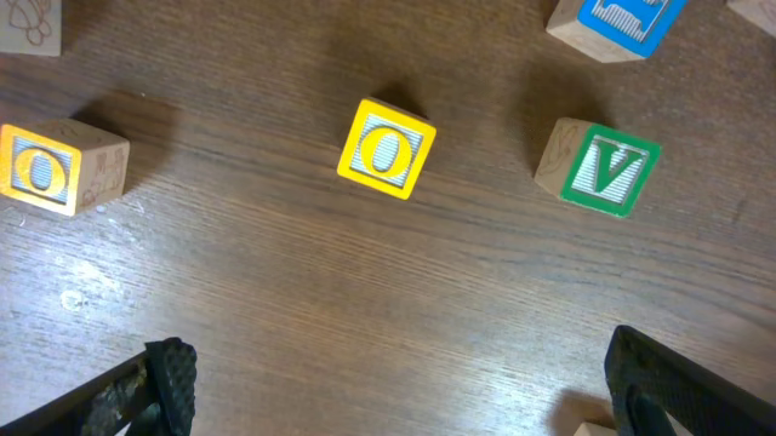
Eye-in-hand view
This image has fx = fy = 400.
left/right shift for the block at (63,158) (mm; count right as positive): -127
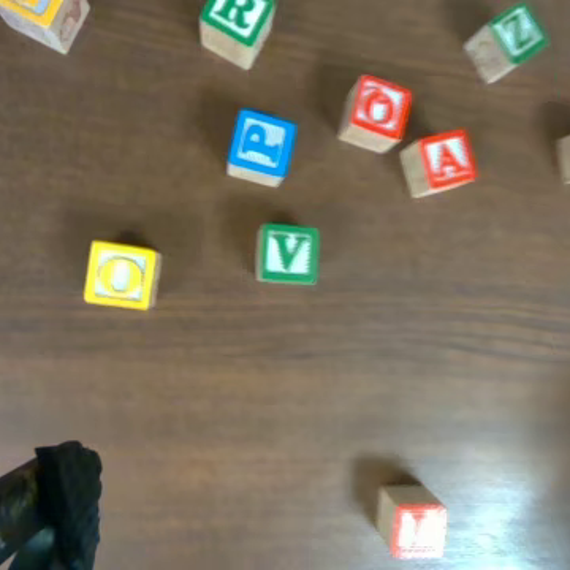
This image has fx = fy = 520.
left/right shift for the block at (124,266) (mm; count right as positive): -112
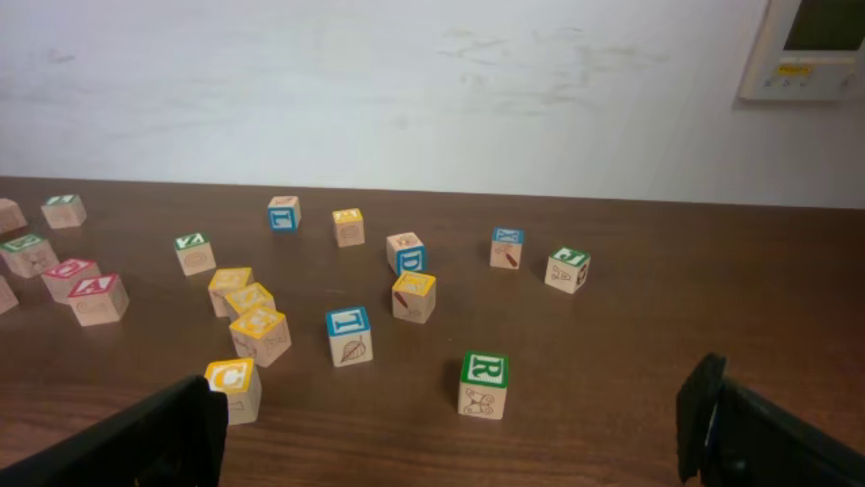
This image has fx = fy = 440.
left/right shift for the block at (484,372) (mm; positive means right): 36
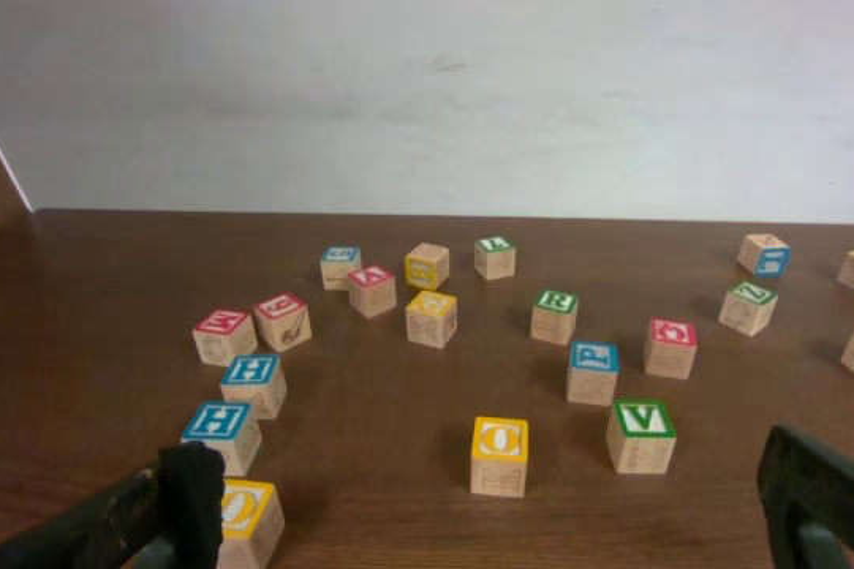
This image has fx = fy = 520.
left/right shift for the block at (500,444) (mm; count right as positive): 15
